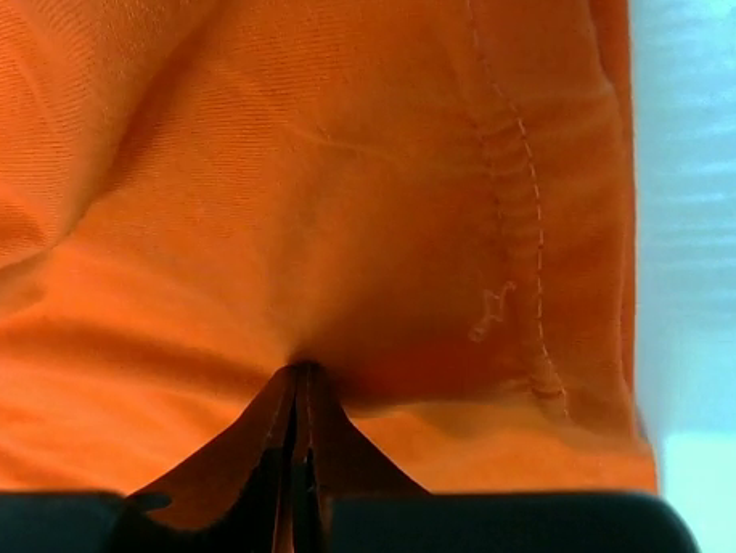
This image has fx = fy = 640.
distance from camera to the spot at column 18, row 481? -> About 22.4 cm
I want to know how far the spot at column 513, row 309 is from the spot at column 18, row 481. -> About 20.3 cm
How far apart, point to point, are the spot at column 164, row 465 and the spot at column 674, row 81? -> About 16.8 cm
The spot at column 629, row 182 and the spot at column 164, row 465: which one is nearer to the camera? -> The spot at column 629, row 182
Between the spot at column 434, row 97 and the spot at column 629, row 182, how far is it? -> About 3.1 cm
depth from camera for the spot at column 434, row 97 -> About 9.0 cm
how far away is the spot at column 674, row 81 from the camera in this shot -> About 8.2 cm
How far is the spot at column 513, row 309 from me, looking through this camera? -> About 11.4 cm
